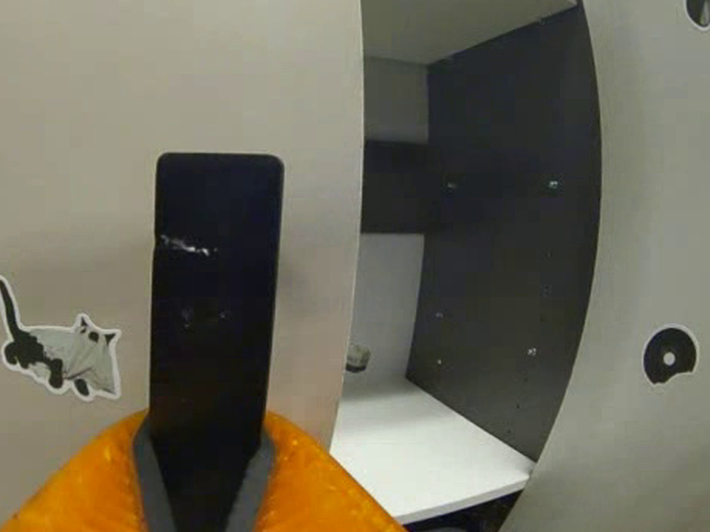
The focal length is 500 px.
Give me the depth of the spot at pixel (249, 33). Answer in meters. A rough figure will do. 0.15 meters or so.
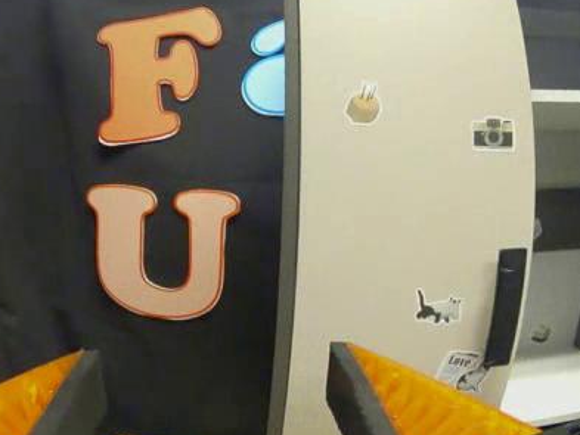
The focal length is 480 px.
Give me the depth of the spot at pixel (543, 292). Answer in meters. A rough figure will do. 0.77 meters or so.
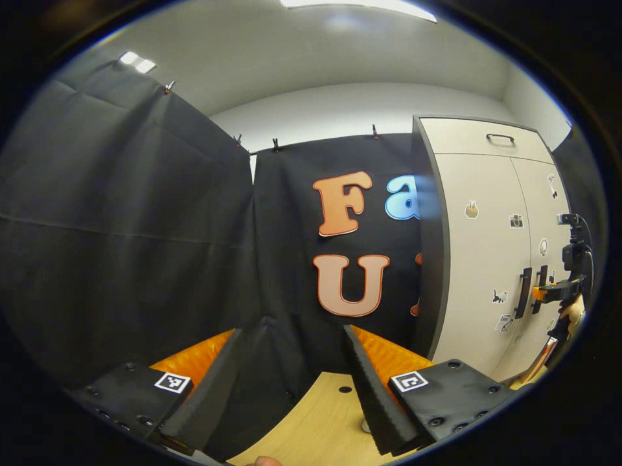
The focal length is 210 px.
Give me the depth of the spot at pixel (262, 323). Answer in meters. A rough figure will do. 0.91 meters or so.
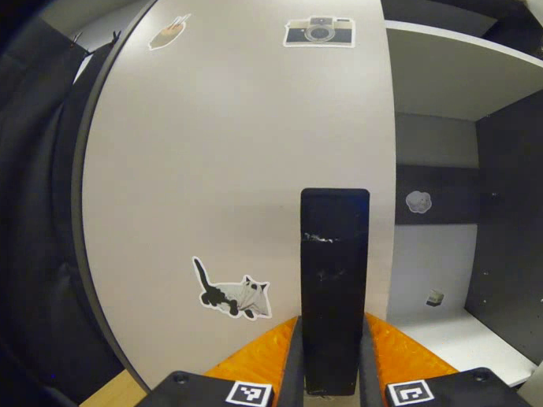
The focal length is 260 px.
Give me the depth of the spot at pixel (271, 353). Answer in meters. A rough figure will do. 0.09 meters or so.
